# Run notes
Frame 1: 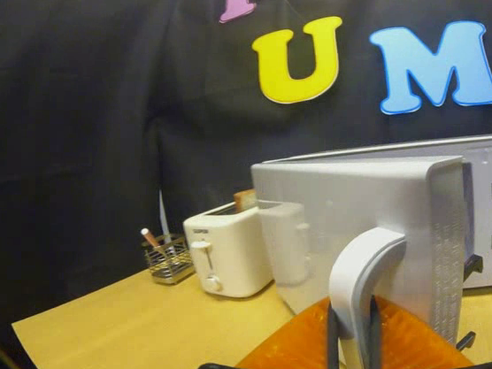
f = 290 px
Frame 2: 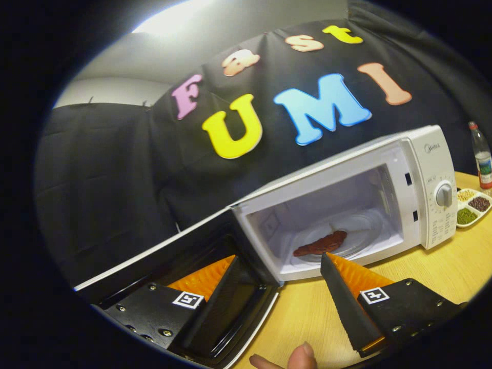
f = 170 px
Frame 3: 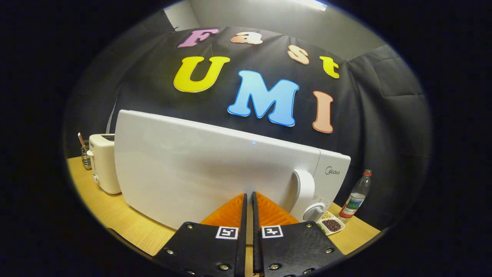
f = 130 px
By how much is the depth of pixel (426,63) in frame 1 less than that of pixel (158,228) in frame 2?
261 mm
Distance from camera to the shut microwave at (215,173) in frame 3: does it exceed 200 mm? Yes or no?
no
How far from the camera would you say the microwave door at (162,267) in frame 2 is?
148 mm
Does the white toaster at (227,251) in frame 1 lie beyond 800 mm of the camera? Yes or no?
no
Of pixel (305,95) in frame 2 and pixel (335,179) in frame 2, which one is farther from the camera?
pixel (305,95) in frame 2
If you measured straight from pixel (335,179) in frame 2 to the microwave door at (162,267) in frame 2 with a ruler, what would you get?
246 mm
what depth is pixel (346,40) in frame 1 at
720 mm
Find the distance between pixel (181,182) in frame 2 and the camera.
931 mm
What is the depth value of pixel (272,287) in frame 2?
274 mm
